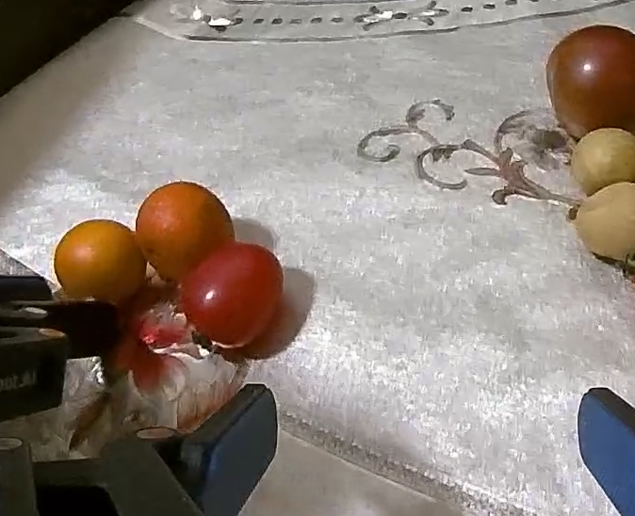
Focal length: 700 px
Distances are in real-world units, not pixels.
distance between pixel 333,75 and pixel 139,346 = 14 centimetres
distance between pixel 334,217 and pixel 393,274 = 3 centimetres
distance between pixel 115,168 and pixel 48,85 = 7 centimetres
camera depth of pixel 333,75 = 30 centimetres
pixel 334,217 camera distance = 25 centimetres
